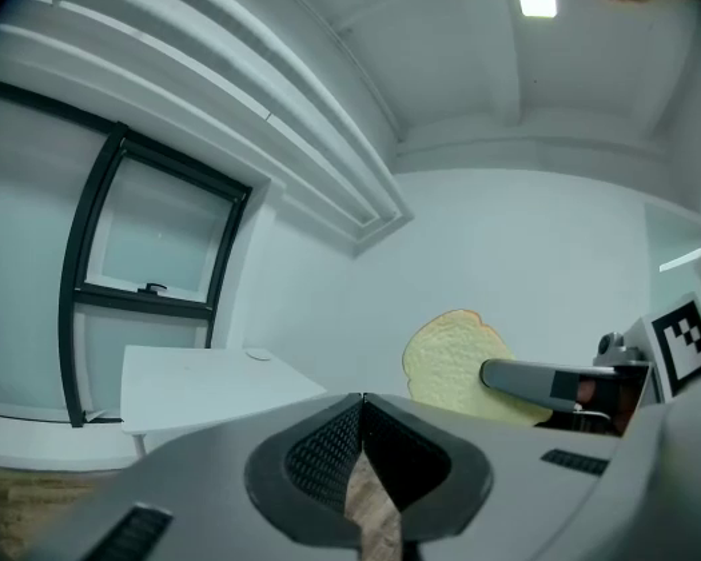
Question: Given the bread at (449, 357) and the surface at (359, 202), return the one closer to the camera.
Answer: The bread at (449, 357)

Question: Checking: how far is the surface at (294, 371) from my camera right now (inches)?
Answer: 40.4 in

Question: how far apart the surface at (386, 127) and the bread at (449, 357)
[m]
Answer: 2.262 m

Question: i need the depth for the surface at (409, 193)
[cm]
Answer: 165.0 cm

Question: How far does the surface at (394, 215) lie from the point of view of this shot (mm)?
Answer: 1681 mm

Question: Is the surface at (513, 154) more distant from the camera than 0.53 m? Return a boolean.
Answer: True

